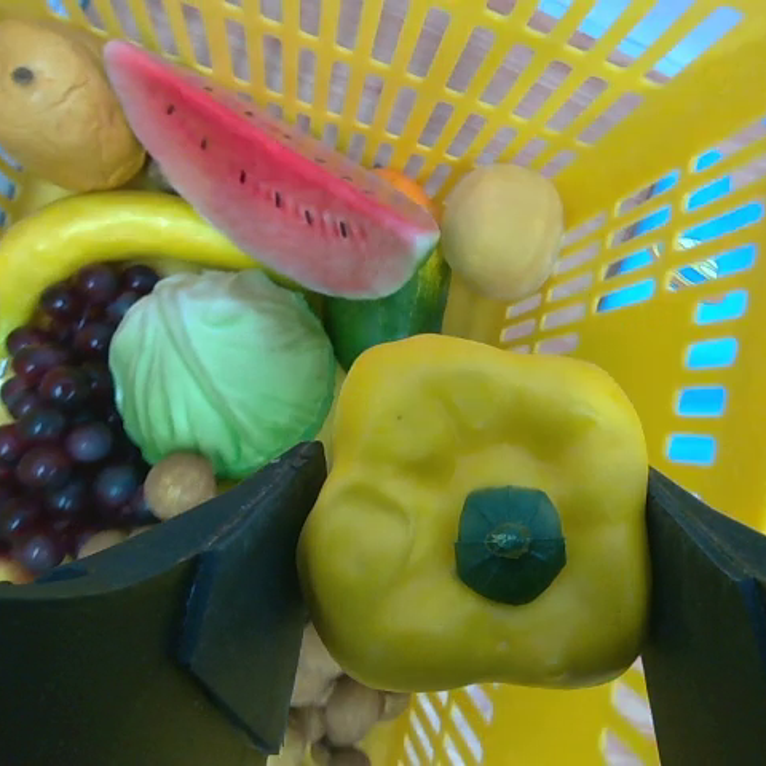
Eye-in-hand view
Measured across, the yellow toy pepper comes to 6.1 cm.
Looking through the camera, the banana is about 28.9 cm away.
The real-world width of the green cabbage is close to 9.6 cm.
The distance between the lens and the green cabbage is 25.7 cm.
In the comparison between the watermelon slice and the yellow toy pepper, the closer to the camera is the yellow toy pepper.
